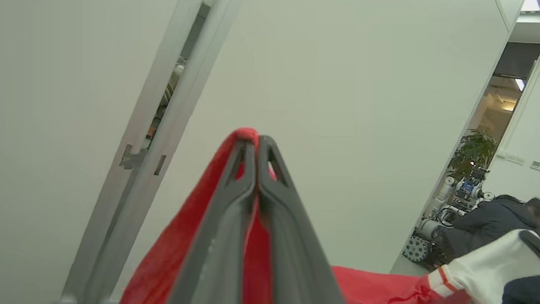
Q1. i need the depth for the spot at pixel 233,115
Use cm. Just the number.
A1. 48.0

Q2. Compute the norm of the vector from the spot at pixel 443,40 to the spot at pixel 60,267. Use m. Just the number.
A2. 1.003

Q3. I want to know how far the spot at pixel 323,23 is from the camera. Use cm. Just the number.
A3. 52.0

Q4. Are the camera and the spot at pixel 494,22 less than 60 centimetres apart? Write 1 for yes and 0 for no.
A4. 0

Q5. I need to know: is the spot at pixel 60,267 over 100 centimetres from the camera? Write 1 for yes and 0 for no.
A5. 0

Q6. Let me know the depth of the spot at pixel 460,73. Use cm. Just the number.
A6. 90.2

